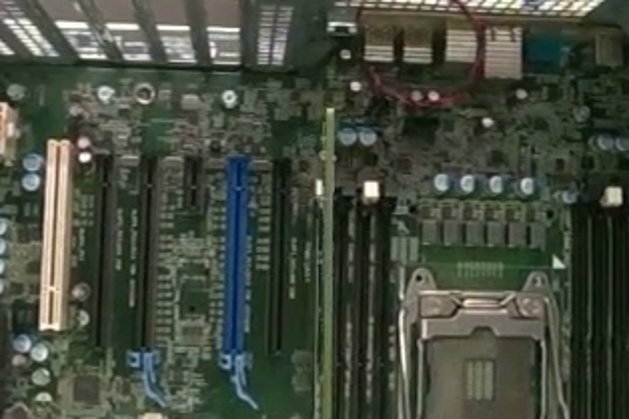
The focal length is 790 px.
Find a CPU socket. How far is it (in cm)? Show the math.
Pixel: (479, 377)
Edges: (398, 380), (559, 375)
Apparent size = sqrt((559 - 398)**2 + (380 - 375)**2) = 161 px
Physical size ~ 7.7 cm
Distance = focal length * physical size / apparent size = 790 * 7.7 / 161 = 37.8 cm
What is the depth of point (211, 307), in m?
0.37
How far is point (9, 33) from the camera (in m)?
0.33
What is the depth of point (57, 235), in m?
0.35
